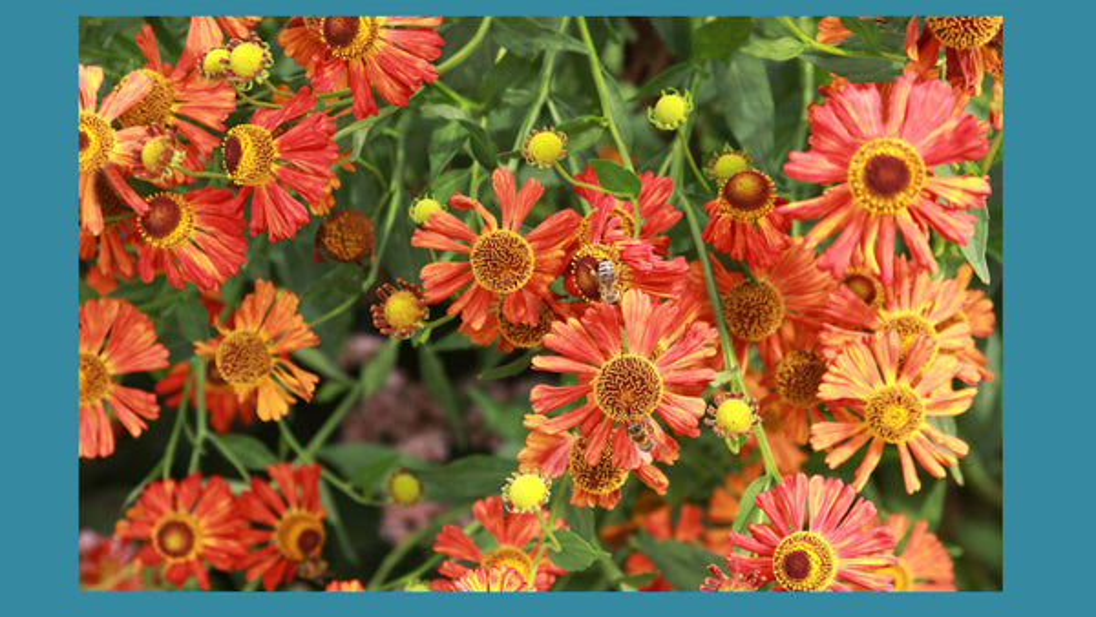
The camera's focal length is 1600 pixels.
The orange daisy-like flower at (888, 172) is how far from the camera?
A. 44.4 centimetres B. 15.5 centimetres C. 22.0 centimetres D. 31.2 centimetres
A
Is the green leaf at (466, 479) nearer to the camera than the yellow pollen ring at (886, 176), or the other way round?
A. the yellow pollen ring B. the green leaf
A
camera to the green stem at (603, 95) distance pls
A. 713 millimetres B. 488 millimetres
B
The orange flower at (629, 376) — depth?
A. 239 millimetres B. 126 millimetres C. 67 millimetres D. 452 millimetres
D
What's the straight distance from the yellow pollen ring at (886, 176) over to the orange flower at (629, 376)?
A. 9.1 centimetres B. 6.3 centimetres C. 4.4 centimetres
A
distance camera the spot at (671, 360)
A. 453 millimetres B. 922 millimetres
A
